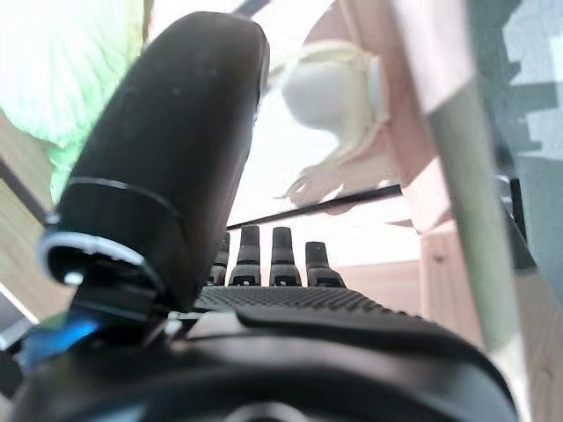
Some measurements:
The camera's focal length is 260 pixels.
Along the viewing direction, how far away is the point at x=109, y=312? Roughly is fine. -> Estimated at 5 centimetres.
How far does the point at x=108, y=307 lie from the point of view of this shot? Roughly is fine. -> The depth is 5 centimetres.
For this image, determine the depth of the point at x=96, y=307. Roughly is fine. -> I'd say 5 centimetres.
